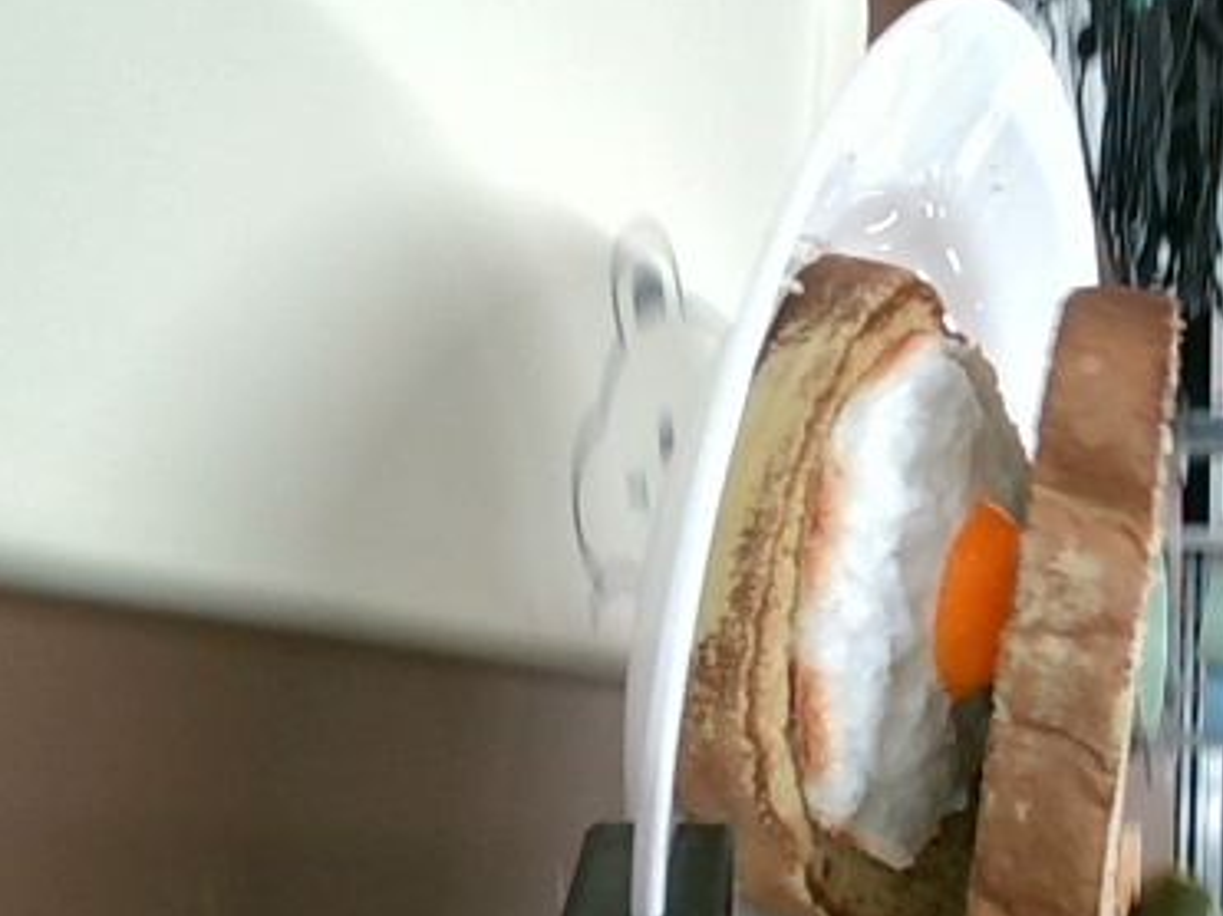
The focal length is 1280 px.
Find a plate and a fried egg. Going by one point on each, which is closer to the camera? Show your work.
Plate: at (941, 169), depth ≈ 24.0 cm
Fried egg: at (891, 733), depth ≈ 20.5 cm
Depths: 20.5 < 24.0
Answer: fried egg
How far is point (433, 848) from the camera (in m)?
0.26
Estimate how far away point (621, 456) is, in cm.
32.1
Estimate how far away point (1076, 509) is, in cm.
20.5
